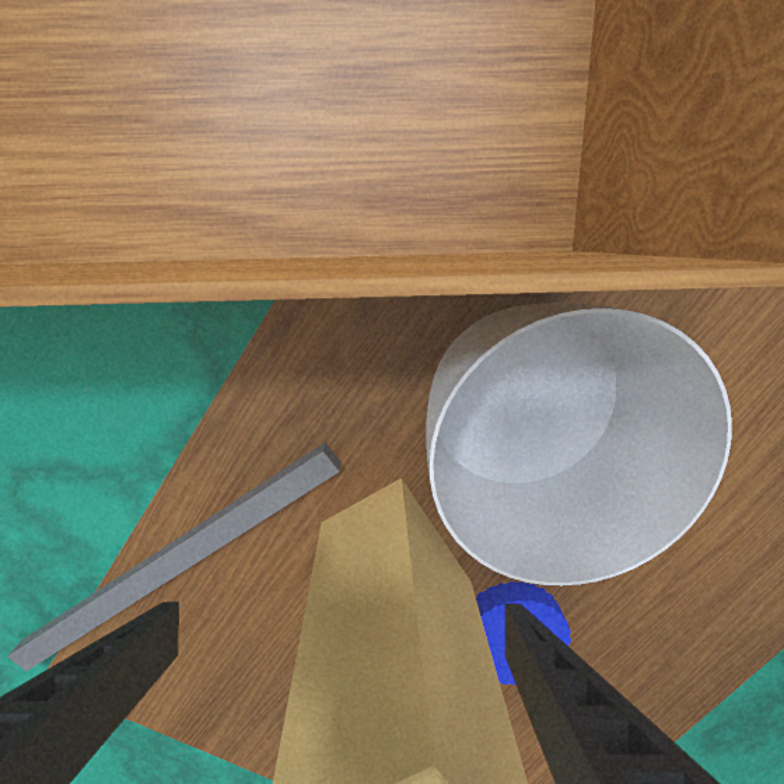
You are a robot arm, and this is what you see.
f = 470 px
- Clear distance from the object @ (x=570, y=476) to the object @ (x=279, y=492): 0.05 meters
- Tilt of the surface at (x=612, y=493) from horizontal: 83 deg
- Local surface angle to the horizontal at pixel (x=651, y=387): 82 deg
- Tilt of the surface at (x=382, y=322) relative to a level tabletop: 0 deg
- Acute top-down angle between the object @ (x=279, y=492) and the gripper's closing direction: 34 deg
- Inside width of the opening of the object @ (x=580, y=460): 0.10 meters
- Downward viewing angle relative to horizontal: 72 deg
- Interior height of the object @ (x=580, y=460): 0.06 meters
